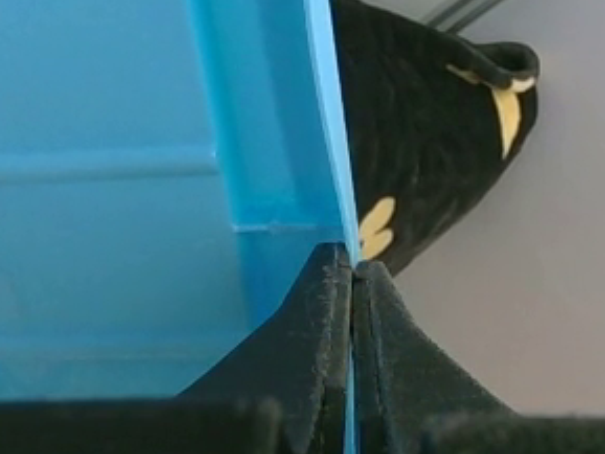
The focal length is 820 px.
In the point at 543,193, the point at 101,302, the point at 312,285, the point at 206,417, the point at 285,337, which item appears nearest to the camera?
the point at 206,417

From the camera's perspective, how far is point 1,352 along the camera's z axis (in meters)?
0.181

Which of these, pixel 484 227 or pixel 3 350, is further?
pixel 484 227

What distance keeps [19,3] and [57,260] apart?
52 mm

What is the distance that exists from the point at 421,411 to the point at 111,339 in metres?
0.108

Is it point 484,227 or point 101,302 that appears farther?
point 484,227

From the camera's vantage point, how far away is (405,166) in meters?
0.674

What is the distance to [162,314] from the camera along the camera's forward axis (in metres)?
0.169

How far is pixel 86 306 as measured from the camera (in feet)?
0.563

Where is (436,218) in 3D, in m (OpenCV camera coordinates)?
(0.128, -0.008, 0.776)

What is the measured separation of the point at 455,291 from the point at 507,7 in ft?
1.031

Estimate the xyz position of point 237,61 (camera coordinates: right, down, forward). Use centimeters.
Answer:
(-1.1, -2.9, 14.3)

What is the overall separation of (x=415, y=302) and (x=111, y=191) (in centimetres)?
80.4

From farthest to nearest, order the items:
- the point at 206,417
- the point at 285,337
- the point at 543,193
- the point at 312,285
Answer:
the point at 543,193
the point at 312,285
the point at 285,337
the point at 206,417

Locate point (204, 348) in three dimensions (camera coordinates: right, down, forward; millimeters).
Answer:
(-20, 25, 171)

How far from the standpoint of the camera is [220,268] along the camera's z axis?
16.2 cm

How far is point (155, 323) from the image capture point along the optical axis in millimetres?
171

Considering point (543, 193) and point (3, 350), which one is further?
point (543, 193)

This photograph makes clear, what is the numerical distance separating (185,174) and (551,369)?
30.16 inches

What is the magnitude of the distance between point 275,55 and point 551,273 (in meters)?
0.750

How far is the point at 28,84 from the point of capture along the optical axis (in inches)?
5.97

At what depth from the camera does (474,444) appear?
0.034 m

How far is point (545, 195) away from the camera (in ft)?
2.729
